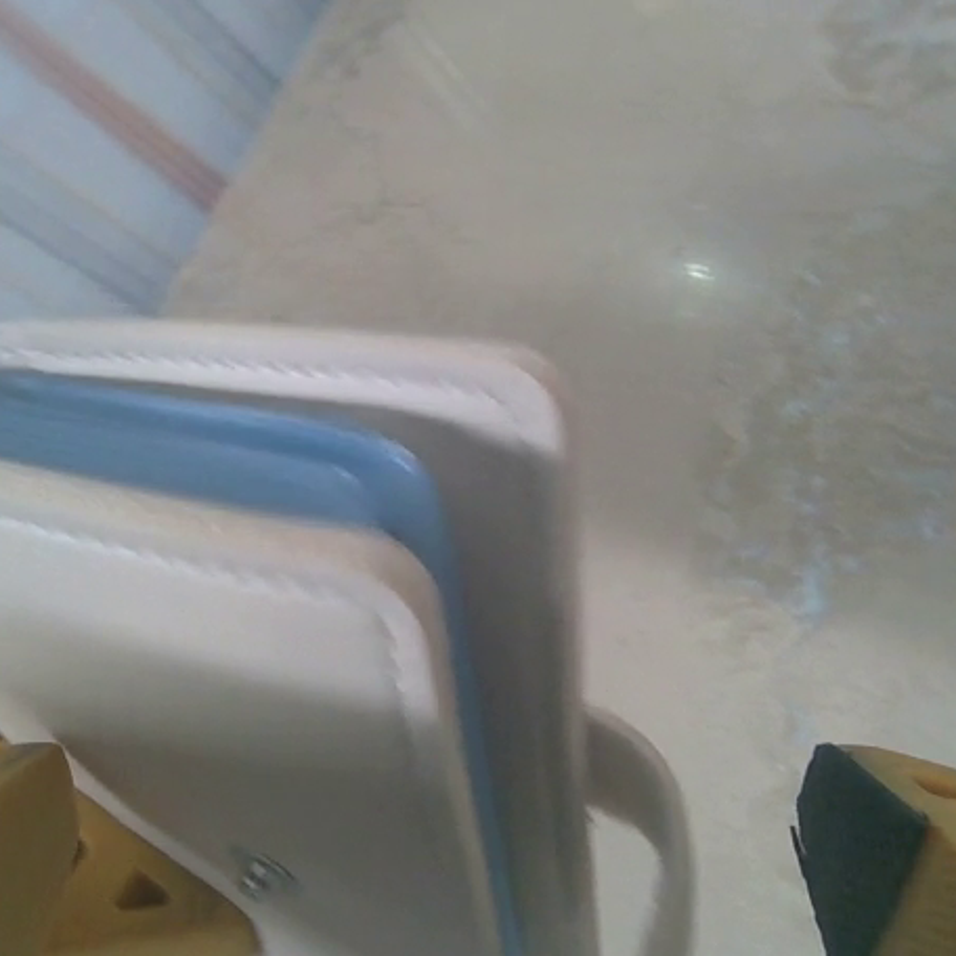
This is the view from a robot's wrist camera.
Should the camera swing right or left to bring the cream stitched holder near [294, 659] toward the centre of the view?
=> Left.
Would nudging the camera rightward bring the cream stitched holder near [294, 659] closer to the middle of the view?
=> No.
